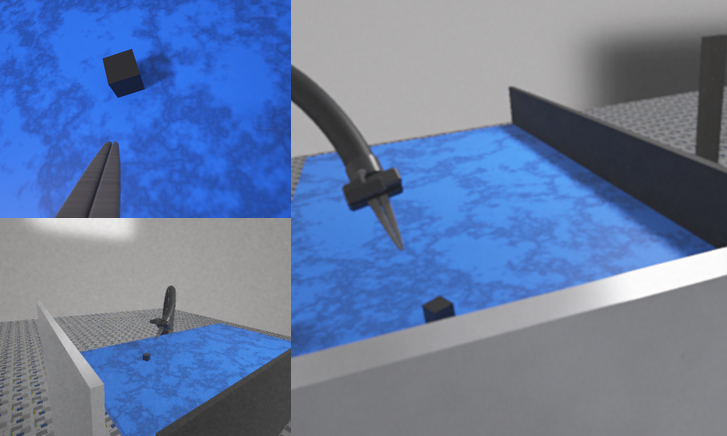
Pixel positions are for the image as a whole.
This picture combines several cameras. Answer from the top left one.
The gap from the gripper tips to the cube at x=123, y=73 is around 4.4 inches.
